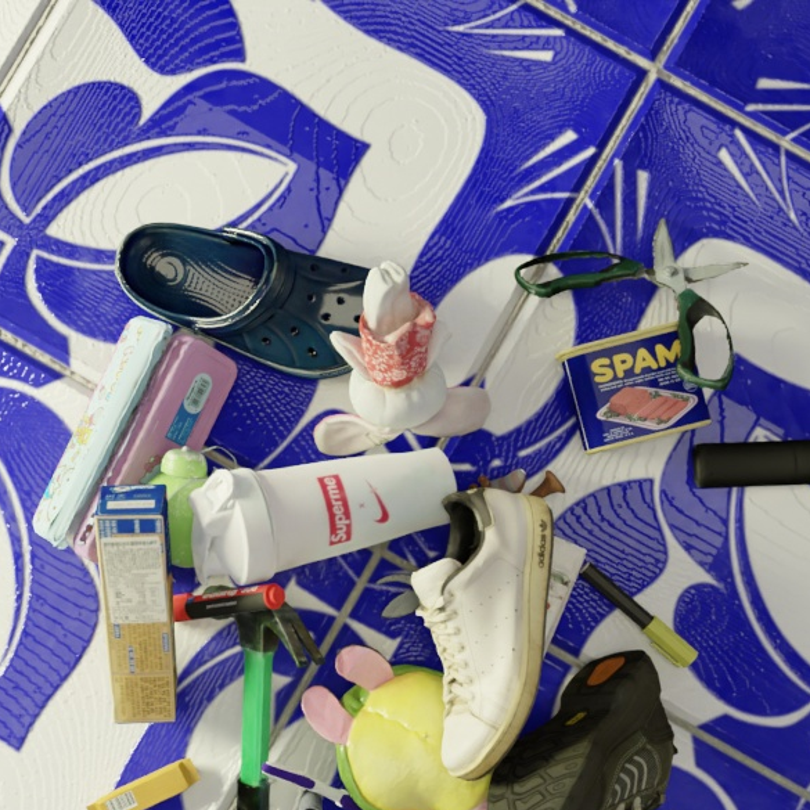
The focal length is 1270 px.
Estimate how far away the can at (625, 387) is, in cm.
110.6
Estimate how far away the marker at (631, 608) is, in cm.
111.7
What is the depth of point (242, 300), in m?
1.041
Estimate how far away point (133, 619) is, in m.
1.020
